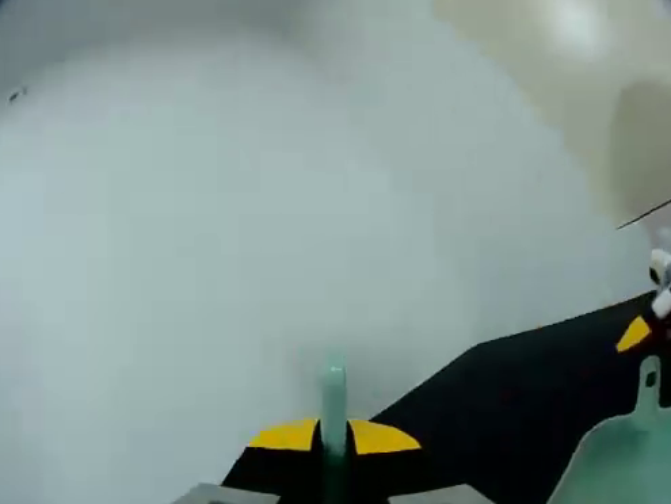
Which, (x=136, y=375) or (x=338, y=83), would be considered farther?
(x=338, y=83)

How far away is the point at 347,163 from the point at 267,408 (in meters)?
0.716

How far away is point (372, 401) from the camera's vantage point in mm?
618

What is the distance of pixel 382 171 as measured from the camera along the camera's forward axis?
91.4 centimetres

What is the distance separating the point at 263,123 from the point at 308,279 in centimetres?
50.8

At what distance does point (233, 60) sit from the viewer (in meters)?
0.883

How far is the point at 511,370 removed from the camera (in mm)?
459

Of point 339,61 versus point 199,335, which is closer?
point 199,335

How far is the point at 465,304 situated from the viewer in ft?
2.654

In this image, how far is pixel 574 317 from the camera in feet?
1.626

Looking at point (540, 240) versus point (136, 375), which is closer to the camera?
point (136, 375)

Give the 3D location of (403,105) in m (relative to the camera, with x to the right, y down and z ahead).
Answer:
(0.207, -0.465, 0.797)

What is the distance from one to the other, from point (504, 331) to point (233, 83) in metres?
1.176

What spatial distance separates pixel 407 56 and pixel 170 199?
30.74 inches

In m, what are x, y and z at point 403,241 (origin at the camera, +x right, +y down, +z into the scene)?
(0.199, -0.032, 0.832)

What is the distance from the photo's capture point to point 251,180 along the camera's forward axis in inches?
28.28

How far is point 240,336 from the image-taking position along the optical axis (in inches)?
22.38

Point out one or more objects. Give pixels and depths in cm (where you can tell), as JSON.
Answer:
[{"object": "thin pale-green broom handle", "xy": [334, 408]}, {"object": "pale floor", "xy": [163, 252], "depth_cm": 56.6}, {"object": "pale-green dustpan", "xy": [626, 485]}, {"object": "black counter", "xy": [515, 388], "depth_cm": 38.0}]
